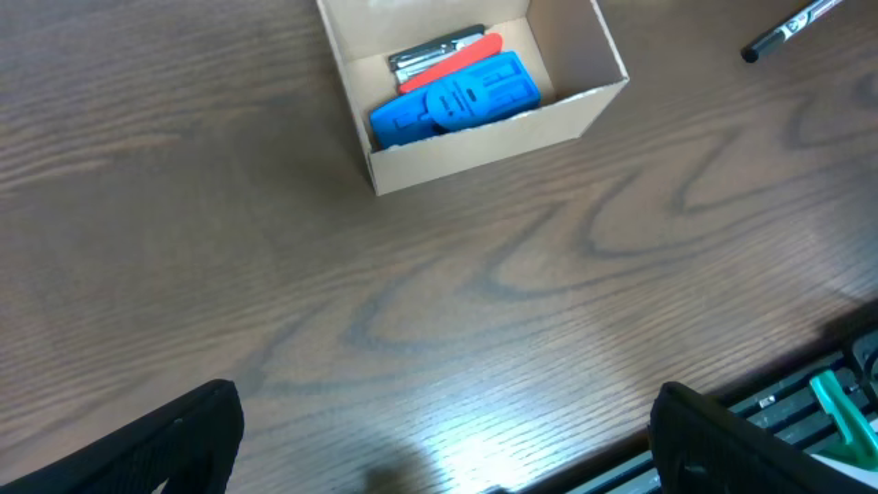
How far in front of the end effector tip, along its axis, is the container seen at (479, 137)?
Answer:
9.8 inches.
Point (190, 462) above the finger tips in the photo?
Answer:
No.
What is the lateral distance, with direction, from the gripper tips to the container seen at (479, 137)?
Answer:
Right by 1.0 inches.
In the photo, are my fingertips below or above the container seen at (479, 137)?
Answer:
Below.
